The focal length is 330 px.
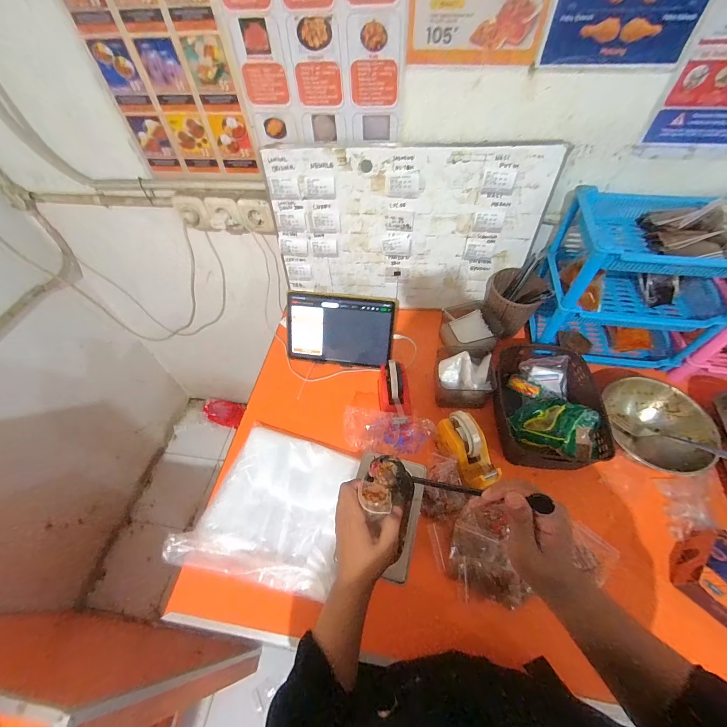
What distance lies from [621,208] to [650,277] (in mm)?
166

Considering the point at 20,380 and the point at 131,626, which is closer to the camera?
the point at 20,380

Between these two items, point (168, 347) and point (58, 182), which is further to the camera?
point (168, 347)

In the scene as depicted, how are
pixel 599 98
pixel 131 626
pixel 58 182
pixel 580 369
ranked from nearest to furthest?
pixel 599 98
pixel 580 369
pixel 58 182
pixel 131 626

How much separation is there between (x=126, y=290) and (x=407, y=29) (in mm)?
1155

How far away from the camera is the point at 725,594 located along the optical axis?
19.07 inches

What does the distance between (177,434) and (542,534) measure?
1778mm

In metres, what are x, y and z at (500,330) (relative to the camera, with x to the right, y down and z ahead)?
(0.321, -0.076, 0.780)

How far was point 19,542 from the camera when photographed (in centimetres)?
108.1

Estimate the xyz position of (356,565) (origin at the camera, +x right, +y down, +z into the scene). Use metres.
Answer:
(-0.008, 0.244, 0.402)

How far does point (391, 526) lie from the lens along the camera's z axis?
1.353ft

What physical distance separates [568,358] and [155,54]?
997 mm

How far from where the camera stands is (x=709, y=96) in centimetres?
53.9

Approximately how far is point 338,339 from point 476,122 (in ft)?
1.658

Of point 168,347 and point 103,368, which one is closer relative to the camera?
point 103,368

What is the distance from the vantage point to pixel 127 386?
1407 millimetres

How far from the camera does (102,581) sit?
1.283m

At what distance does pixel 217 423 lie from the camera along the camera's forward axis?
5.661ft

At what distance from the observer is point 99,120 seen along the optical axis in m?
0.762

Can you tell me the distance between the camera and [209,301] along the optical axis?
1.149 meters

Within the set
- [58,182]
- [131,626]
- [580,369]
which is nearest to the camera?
[580,369]

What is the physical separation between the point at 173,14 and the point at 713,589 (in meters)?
1.253

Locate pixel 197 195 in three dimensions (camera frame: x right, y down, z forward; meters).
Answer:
(-0.403, -0.408, 0.806)
